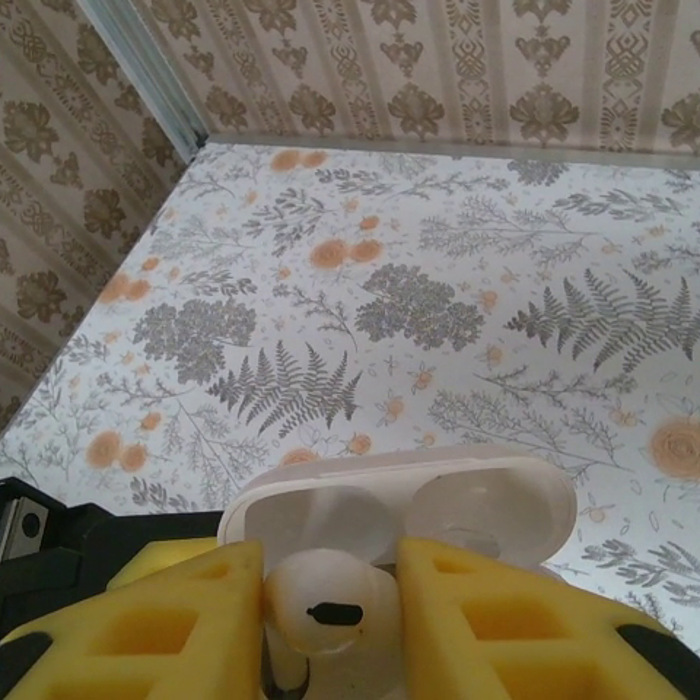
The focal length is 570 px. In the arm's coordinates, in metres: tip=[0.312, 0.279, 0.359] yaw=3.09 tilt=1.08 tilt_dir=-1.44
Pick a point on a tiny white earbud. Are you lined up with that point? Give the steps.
Tiny white earbud: at (320, 613)
Going straight down, the gripper lands at: (330, 566)
Error right in the picture ~ -0.002 m
Error up in the picture ~ -0.007 m
Picture right, in the arm's axes = (cos(yaw), sin(yaw)) = (cos(3.09), sin(3.09)) = (-0.999, 0.052)
Picture up, in the arm's axes = (-sin(yaw), cos(yaw)) = (-0.052, -0.999)
Move = error right * picture right + error up * picture up = -0.002 * (-0.999, 0.052) + (-0.007) * (-0.052, -0.999) = (0.002, 0.007) m
Target = tip + move = (0.312, 0.279) + (0.002, 0.007) = (0.314, 0.286) m
Distance to move = sqrt(0.002**2 + 0.007**2) = 0.007 m
Lined up (within 0.02 m)? 0.007 < 0.02, so yes
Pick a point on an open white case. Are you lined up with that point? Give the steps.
Open white case: at (400, 503)
Going straight down, the gripper lands at: (330, 566)
Error right in the picture ~ 0.013 m
Error up in the picture ~ 0.008 m
Picture right, in the arm's axes = (cos(yaw), sin(yaw)) = (cos(3.09), sin(3.09)) = (-0.999, 0.052)
Picture up, in the arm's axes = (-sin(yaw), cos(yaw)) = (-0.052, -0.999)
Move = error right * picture right + error up * picture up = 0.013 * (-0.999, 0.052) + 0.008 * (-0.052, -0.999) = (-0.013, -0.007) m
Target = tip + move = (0.312, 0.279) + (-0.013, -0.007) = (0.299, 0.272) m
Distance to move = sqrt((-0.013)**2 + (-0.007)**2) = 0.015 m
Lined up (within 0.02 m)? 0.015 < 0.02, so yes
